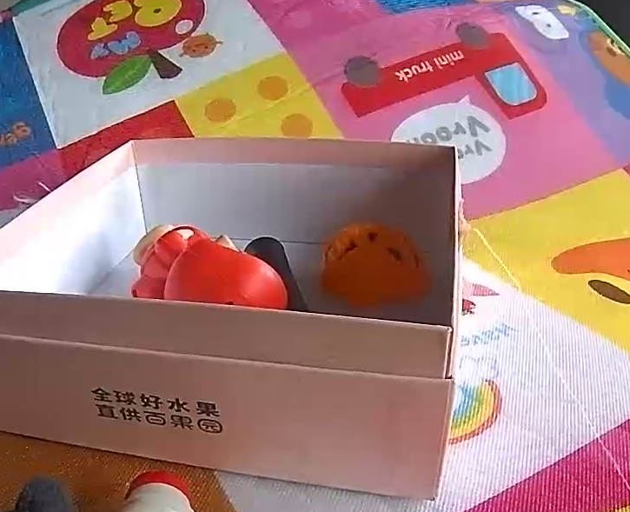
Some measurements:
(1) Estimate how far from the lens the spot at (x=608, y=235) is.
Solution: 42.6 cm.
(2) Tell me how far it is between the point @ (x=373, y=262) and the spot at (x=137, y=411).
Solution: 15.4 cm.
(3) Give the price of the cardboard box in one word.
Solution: Unknown
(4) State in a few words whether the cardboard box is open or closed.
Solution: Open at the top
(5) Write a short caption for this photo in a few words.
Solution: Pink box of toys on a colorful mat
